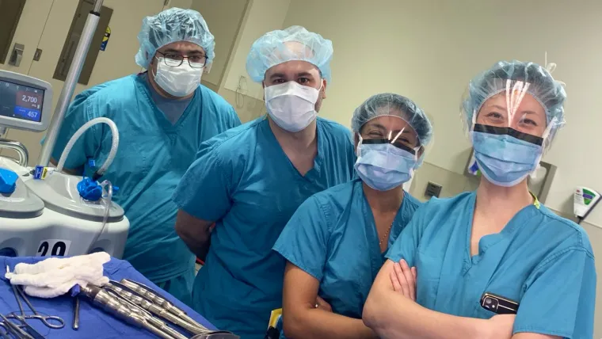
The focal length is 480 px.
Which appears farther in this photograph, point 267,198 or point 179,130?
point 179,130

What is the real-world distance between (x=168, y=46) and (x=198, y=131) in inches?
12.8

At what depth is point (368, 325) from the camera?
1038mm

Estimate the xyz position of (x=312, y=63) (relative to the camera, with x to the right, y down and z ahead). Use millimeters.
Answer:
(35, -325, 1478)

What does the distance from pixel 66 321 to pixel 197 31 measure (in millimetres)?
1170

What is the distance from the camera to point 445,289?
1001 millimetres

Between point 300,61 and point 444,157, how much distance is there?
1.56m

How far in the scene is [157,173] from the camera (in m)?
1.69

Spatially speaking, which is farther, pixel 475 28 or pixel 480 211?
pixel 475 28

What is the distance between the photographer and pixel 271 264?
139 cm

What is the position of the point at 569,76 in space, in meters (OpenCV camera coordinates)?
(1.35, -0.47, 2.42)

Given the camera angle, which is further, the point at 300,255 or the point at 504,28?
the point at 504,28

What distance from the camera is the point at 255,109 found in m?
3.93

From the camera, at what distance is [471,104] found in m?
1.14

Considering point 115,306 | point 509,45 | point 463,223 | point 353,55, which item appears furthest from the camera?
point 353,55

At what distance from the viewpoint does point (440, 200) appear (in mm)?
1183

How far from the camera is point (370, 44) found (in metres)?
3.30

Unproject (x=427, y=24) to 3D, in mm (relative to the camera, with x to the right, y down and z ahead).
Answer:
(785, -899, 2990)

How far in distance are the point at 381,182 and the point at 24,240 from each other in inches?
34.5

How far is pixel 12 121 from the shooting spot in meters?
1.21

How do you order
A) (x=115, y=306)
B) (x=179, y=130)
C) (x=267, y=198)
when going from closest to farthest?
(x=115, y=306), (x=267, y=198), (x=179, y=130)

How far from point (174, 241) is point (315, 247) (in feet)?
2.21

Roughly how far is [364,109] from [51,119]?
90 cm
